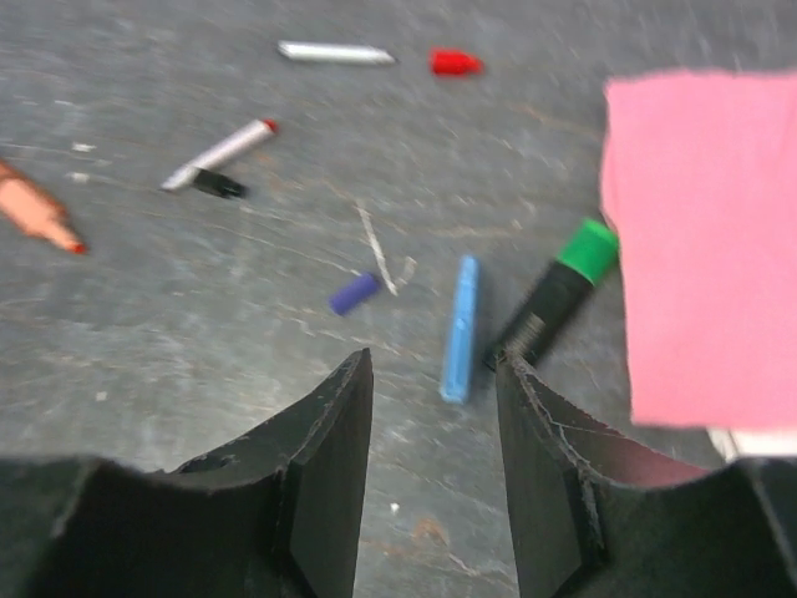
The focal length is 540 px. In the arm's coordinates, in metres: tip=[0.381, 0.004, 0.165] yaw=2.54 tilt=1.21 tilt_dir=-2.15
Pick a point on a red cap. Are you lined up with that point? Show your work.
Red cap: at (452, 62)
Where the gripper would land if lowered vertically: (455, 421)
Offset right in the image ≈ 0.001 m
Offset up in the image ≈ 0.236 m
Image right, in the arm's axes = (cos(yaw), sin(yaw)) = (cos(2.54), sin(2.54)) = (-0.824, 0.566)
Image up, in the arm's axes = (-sin(yaw), cos(yaw)) = (-0.566, -0.824)
Move = offset right × image right + offset up × image up = 0.001 × (-0.824, 0.566) + 0.236 × (-0.566, -0.824) = (-0.134, -0.194) m
Goal = tip + move = (0.381, 0.004) + (-0.134, -0.194) = (0.247, -0.190) m
Length of the move = √((-0.134)² + (-0.194)²) = 0.236 m
Lined up (within 0.02 m)? 0.236 ≥ 0.02, so no
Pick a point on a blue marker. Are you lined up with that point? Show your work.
Blue marker: at (463, 318)
Where the gripper would land if lowered vertically: (455, 421)
Offset right in the image ≈ 0.006 m
Offset up in the image ≈ 0.054 m
Image right, in the arm's axes = (cos(yaw), sin(yaw)) = (cos(2.54), sin(2.54)) = (-0.824, 0.566)
Image up, in the arm's axes = (-sin(yaw), cos(yaw)) = (-0.566, -0.824)
Move = offset right × image right + offset up × image up = 0.006 × (-0.824, 0.566) + 0.054 × (-0.566, -0.824) = (-0.036, -0.041) m
Goal = tip + move = (0.381, 0.004) + (-0.036, -0.041) = (0.345, -0.037) m
Length of the move = √((-0.036)² + (-0.041)²) = 0.055 m
Lined up (within 0.02 m)? 0.055 ≥ 0.02, so no
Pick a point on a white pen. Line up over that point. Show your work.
White pen: at (258, 130)
Where the gripper would land if lowered vertically: (455, 421)
Offset right in the image ≈ -0.131 m
Offset up in the image ≈ 0.191 m
Image right, in the arm's axes = (cos(yaw), sin(yaw)) = (cos(2.54), sin(2.54)) = (-0.824, 0.566)
Image up, in the arm's axes = (-sin(yaw), cos(yaw)) = (-0.566, -0.824)
Move = offset right × image right + offset up × image up = -0.131 × (-0.824, 0.566) + 0.191 × (-0.566, -0.824) = (0.000, -0.232) m
Goal = tip + move = (0.381, 0.004) + (0.000, -0.232) = (0.381, -0.228) m
Length of the move = √(0.000² + (-0.232)²) = 0.232 m
Lined up already (within 0.02 m)? 0.232 ≥ 0.02, so no
